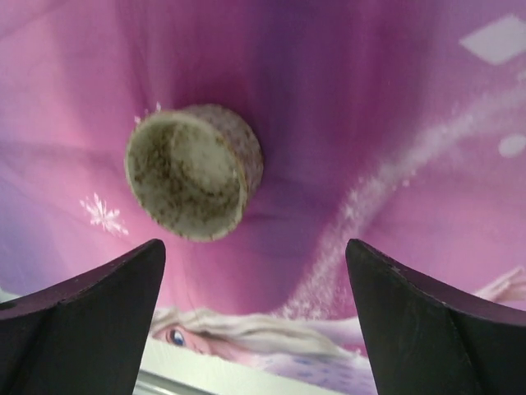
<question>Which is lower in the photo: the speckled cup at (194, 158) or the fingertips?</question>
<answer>the fingertips</answer>
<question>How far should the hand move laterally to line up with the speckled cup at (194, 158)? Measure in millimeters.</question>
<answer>38 mm to the left</answer>
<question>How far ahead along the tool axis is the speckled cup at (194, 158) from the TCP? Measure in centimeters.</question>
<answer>6.6 cm</answer>
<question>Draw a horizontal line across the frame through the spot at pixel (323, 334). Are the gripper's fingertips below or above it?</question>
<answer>above</answer>
